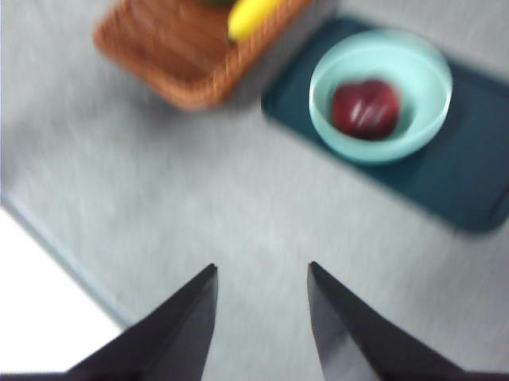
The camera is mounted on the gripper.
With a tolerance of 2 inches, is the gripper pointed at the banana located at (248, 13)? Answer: No
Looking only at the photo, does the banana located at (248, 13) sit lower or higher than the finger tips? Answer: Higher
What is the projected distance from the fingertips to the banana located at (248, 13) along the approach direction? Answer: 12.7 inches
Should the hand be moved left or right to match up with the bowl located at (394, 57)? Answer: Right
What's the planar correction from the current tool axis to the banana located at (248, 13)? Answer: Left 0.5 inches, up 4.3 inches
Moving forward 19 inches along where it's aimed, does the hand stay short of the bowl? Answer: No
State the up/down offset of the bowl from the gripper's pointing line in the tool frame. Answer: Up 2.6 inches
